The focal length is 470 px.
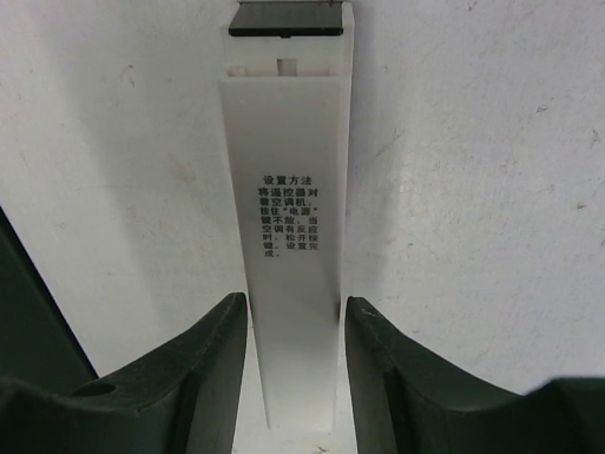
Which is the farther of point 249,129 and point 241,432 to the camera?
point 241,432

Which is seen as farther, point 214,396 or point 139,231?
point 139,231

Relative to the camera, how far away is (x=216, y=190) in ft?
0.493

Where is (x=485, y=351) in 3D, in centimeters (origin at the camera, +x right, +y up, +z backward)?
(7.8, -5.3, -19.5)

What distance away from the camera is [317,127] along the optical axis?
103 mm

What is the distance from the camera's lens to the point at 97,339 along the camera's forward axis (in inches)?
7.99

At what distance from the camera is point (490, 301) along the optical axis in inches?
6.94

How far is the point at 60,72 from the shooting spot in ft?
0.422

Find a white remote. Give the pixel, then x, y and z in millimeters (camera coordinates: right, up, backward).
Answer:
(288, 178), at (-3, 11, -111)

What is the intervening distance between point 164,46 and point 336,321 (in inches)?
3.66

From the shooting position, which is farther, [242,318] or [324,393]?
[324,393]

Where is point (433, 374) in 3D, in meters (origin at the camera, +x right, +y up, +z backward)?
(0.024, -0.027, -0.082)

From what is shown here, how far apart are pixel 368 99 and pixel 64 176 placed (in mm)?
99

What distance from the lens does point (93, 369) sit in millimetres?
221

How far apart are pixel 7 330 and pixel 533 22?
228mm

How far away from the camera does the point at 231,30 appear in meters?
0.096

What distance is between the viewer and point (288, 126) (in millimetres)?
103
